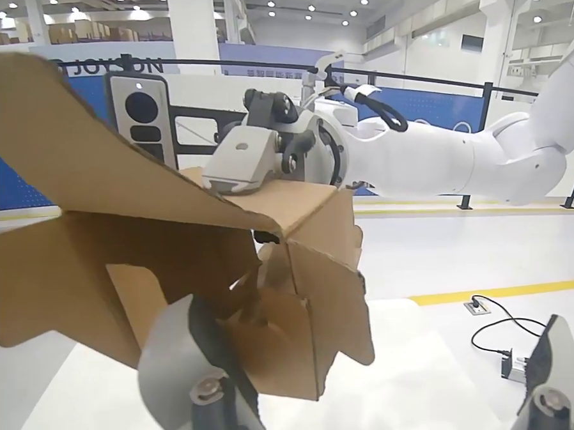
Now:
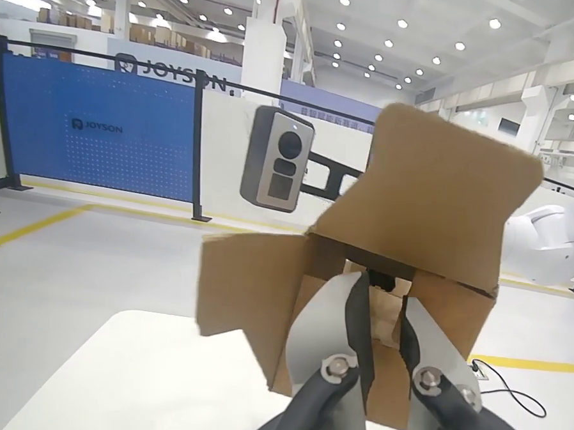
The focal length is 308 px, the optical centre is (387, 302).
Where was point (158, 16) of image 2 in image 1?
[73, 9]
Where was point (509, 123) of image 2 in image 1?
[471, 39]
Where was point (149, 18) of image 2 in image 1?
[65, 15]
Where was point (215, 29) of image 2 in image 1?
[136, 7]
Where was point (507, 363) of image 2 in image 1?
[508, 293]
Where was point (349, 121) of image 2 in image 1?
[292, 72]
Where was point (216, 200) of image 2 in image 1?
hidden
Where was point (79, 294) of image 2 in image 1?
hidden
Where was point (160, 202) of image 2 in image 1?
hidden
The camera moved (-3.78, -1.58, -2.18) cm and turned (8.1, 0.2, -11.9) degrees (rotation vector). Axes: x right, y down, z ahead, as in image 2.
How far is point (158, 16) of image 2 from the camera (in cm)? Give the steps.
Same point in image 1: (73, 9)
Lens distortion: too large to triangulate
Estimated depth ≈ 404.9 cm
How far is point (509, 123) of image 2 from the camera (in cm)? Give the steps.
Same point in image 1: (471, 39)
Lens distortion: too large to triangulate
Estimated depth ≈ 562.3 cm
